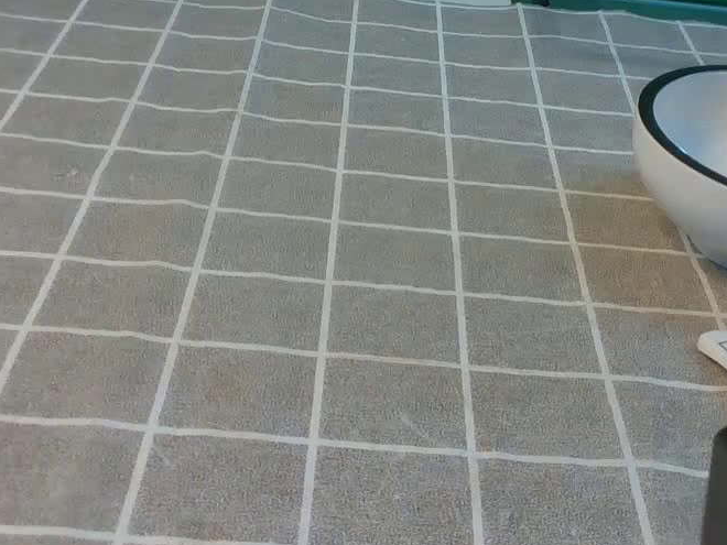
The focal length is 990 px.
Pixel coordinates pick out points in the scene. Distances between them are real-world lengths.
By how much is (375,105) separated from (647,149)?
0.15 meters

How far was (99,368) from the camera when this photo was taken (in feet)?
1.03

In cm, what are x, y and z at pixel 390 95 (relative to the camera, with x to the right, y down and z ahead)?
(1.3, -8.6, 47.8)

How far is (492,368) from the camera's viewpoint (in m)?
0.33

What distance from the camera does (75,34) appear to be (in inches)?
19.60

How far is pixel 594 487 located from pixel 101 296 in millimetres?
172

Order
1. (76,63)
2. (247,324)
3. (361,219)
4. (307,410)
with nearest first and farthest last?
(307,410)
(247,324)
(361,219)
(76,63)

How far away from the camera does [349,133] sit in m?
0.44

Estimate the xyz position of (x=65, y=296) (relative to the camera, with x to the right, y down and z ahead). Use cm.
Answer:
(-10.0, 0.8, 33.9)

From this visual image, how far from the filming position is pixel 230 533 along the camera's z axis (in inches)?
10.52

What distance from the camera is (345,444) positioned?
0.29 m

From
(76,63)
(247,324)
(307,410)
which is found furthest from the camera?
(76,63)

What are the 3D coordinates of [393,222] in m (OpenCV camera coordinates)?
(0.012, -0.020, 0.390)

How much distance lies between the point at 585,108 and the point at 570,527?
10.26 inches

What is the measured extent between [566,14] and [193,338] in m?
0.35

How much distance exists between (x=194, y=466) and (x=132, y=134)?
7.43 inches

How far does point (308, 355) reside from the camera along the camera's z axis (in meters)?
0.33

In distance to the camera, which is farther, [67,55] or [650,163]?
[67,55]

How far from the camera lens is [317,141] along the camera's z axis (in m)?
0.43

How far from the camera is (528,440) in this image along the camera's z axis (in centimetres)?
30.1

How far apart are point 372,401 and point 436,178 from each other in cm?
13.7

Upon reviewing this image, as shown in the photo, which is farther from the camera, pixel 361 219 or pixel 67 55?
pixel 67 55

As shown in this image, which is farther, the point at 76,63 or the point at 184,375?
the point at 76,63
